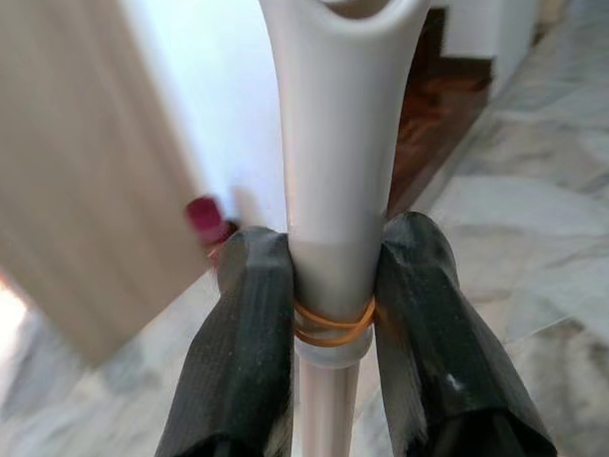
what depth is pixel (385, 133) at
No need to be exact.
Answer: 69 millimetres
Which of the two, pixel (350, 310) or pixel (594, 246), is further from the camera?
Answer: pixel (594, 246)
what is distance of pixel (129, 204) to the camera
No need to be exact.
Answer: 930 millimetres
